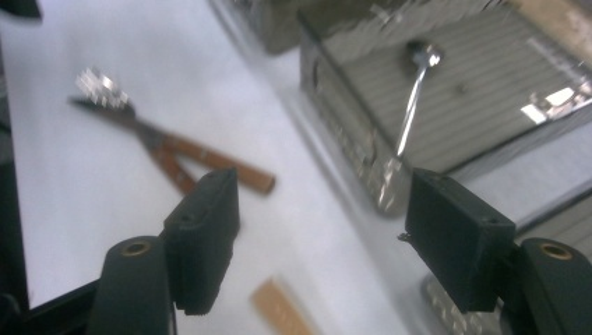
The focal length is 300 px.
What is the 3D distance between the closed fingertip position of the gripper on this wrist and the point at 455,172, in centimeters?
9.5

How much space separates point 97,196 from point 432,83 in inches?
11.93

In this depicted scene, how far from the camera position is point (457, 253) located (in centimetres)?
7.5

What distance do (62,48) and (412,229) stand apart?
378mm

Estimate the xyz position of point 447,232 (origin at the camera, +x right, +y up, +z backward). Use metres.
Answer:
(0.039, -0.017, -0.078)

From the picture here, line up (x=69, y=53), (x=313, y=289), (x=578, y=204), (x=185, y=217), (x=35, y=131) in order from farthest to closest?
(x=69, y=53) → (x=35, y=131) → (x=578, y=204) → (x=313, y=289) → (x=185, y=217)

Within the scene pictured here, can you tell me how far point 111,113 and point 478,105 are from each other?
0.323 meters

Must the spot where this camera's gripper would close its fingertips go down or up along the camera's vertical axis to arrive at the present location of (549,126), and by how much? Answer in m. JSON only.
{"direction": "up", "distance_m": 0.031}

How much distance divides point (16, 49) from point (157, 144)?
20.9 cm

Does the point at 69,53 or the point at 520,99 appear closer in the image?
the point at 520,99

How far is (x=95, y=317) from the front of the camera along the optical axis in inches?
1.90

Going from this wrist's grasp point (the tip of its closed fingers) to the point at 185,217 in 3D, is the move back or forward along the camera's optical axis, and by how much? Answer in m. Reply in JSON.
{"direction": "back", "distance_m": 0.043}

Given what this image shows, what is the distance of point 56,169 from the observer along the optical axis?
25.0 centimetres

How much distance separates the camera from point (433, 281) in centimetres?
20.0

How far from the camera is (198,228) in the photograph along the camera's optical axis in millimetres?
65

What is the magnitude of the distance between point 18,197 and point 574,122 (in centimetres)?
42.7

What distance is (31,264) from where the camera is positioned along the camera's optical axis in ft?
0.712

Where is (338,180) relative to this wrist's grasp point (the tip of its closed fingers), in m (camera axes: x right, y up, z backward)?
(0.025, -0.004, -0.128)

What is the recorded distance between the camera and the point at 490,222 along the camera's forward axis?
6.8 cm

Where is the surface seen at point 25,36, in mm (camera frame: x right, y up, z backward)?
(-283, 137, -316)

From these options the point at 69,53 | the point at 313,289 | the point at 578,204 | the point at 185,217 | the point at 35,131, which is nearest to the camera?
the point at 185,217

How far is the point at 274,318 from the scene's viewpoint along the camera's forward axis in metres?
0.189

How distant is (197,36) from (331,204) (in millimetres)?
223

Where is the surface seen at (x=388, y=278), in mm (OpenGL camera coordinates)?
(64, -76, -208)

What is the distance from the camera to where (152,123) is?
0.268m

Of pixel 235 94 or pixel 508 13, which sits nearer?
pixel 235 94

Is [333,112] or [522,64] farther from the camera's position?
[522,64]
